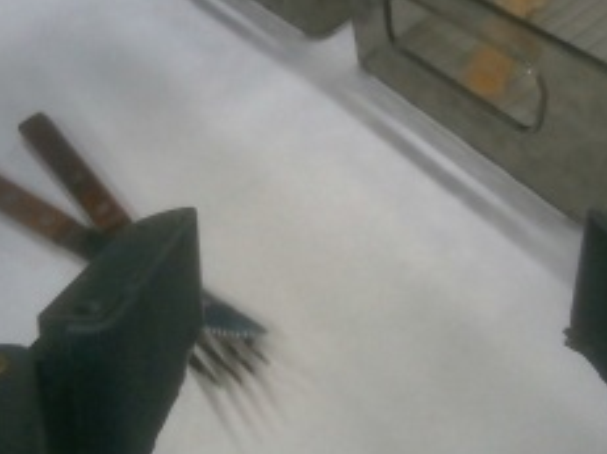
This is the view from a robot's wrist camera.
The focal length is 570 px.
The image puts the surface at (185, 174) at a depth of 272mm.
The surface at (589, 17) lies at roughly 283mm from the camera.
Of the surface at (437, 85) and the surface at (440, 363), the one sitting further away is the surface at (437, 85).
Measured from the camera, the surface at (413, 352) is 202mm away.
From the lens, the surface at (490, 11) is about 186mm away.
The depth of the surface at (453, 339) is 202mm.
